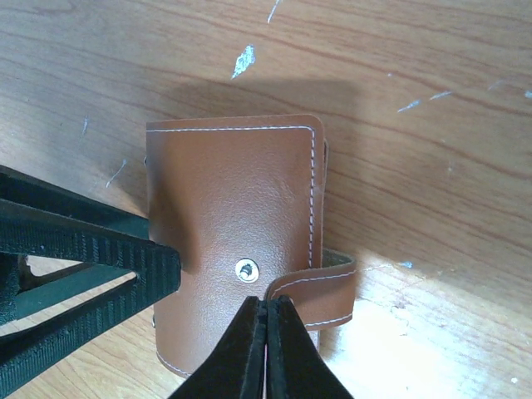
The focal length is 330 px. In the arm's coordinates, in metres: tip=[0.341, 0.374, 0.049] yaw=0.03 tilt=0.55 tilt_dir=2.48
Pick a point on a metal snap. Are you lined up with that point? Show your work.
Metal snap: pixel (246, 269)
Going straight down, the gripper lands at: (308, 269)
Gap right in the picture ~ -0.015 m
Gap up in the picture ~ 0.005 m
Picture right, in the arm's axes = (cos(yaw), sin(yaw)) = (cos(0.03), sin(0.03)) = (1.000, 0.030)
Picture up, in the arm's axes = (-sin(yaw), cos(yaw)) = (-0.030, 1.000)
Move = gap right * picture right + gap up * picture up = -0.015 * (1.000, 0.030) + 0.005 * (-0.030, 1.000) = (-0.015, 0.005) m
Target = tip + move = (0.341, 0.374) + (-0.015, 0.005) = (0.326, 0.379) m
Distance to move = sqrt((-0.015)**2 + 0.005**2) = 0.016 m
Lined up (within 0.02 m)? 0.016 < 0.02, so yes
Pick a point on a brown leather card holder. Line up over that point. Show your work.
Brown leather card holder: pixel (237, 183)
Going straight down, the gripper lands at: (308, 269)
Gap right in the picture ~ -0.017 m
Gap up in the picture ~ 0.035 m
Picture right, in the arm's axes = (cos(yaw), sin(yaw)) = (cos(0.03), sin(0.03)) = (1.000, 0.030)
Picture up, in the arm's axes = (-sin(yaw), cos(yaw)) = (-0.030, 1.000)
Move = gap right * picture right + gap up * picture up = -0.017 * (1.000, 0.030) + 0.035 * (-0.030, 1.000) = (-0.018, 0.034) m
Target = tip + move = (0.341, 0.374) + (-0.018, 0.034) = (0.323, 0.408) m
Distance to move = sqrt((-0.018)**2 + 0.034**2) = 0.038 m
Lined up already (within 0.02 m)? 0.038 >= 0.02, so no
